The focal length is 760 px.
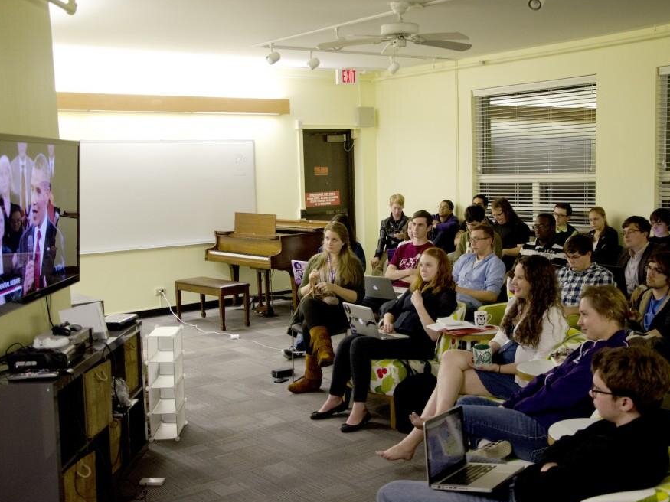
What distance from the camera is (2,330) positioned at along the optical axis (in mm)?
3992

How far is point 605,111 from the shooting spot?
27.4ft

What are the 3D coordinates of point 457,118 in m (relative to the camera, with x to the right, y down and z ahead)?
(1.62, -1.74, 10.03)

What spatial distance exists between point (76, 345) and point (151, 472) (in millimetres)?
1090

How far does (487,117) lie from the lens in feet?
32.3

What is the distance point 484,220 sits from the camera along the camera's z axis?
8.84 m

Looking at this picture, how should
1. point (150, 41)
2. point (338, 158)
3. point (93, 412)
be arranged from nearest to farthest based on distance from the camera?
point (93, 412), point (150, 41), point (338, 158)

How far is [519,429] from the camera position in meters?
3.42

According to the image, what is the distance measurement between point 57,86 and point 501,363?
20.5 feet

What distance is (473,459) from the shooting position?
10.3ft

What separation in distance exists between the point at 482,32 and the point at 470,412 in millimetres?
5343

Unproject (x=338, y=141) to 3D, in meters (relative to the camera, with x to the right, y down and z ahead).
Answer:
(0.05, -1.62, 11.22)

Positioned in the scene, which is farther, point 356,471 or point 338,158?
point 338,158

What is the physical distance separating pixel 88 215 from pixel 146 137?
47.5 inches

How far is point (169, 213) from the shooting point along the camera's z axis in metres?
9.58

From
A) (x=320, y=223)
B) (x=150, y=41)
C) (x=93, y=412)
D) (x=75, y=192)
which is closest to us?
(x=93, y=412)

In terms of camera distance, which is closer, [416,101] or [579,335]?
[579,335]

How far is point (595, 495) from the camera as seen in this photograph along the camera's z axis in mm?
2435

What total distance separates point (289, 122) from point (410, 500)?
822 centimetres

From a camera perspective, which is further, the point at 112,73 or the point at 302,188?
the point at 302,188

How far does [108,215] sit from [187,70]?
81.3 inches

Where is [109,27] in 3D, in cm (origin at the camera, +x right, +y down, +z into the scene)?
(-208, -206, 702)

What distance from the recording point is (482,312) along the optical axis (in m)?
4.94
